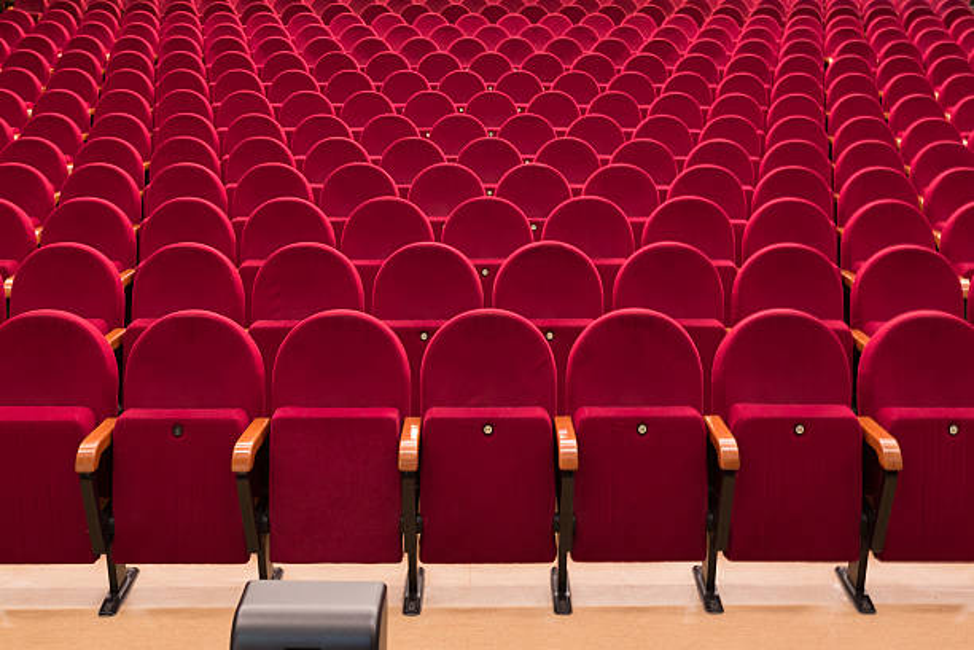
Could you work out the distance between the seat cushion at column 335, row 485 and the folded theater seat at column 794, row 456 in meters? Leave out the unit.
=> 1.41
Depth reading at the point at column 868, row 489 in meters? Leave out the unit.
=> 4.64
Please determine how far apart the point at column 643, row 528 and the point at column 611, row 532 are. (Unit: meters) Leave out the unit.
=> 0.10
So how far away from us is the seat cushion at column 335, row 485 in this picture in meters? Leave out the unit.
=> 4.56
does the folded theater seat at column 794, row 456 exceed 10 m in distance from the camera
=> no
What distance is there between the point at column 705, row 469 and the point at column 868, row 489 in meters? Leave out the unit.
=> 0.52
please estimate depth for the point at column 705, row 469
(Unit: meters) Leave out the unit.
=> 4.59
